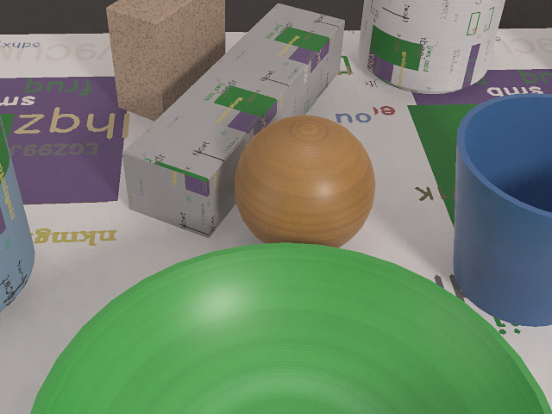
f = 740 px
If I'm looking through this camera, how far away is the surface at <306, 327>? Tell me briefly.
It's about 12.3 inches away.
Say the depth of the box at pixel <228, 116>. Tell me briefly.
15.1 inches.
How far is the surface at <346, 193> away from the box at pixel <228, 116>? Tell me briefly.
Around 3.6 inches, point to point.
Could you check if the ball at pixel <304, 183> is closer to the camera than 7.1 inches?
no
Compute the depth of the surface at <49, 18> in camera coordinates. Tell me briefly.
Somewhere near 95.2 inches.
